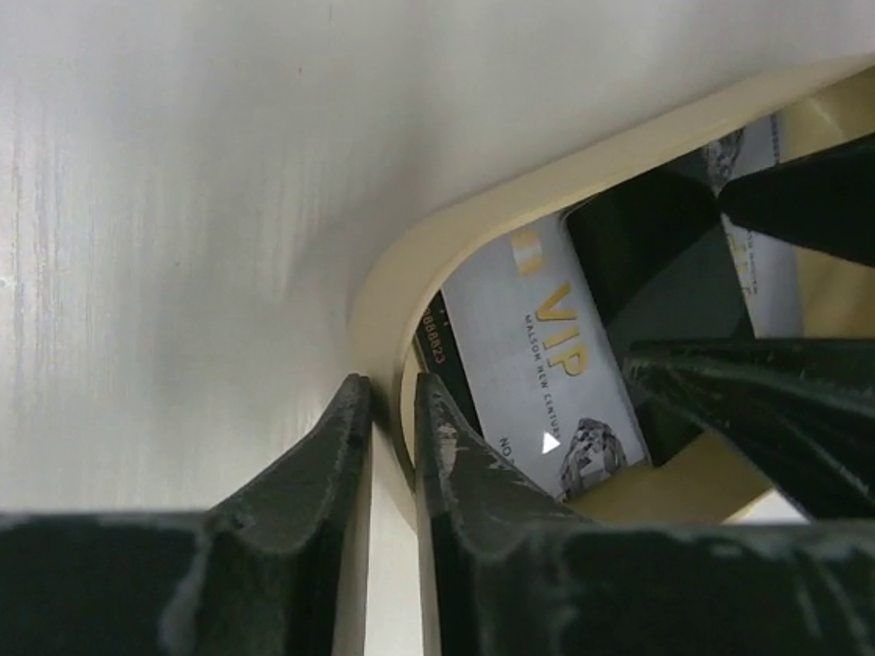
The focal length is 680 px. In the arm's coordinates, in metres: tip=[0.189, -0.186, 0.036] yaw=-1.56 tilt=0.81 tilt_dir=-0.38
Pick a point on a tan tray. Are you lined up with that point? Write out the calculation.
Tan tray: at (858, 105)
Going straight down, the gripper lands at: (359, 366)
Error right in the picture ≈ 0.153 m
Error up in the picture ≈ 0.070 m
Picture right, in the arm's axes = (cos(yaw), sin(yaw)) = (cos(-1.56), sin(-1.56)) = (0.011, -1.000)
Picture up, in the arm's axes = (-sin(yaw), cos(yaw)) = (1.000, 0.011)
Move = error right × picture right + error up × picture up = 0.153 × (0.011, -1.000) + 0.070 × (1.000, 0.011) = (0.072, -0.152) m
Target = tip + move = (0.189, -0.186) + (0.072, -0.152) = (0.261, -0.338) m
Length of the move = √(0.072² + (-0.152)²) = 0.168 m
Lined up (within 0.02 m)? 0.168 ≥ 0.02, so no
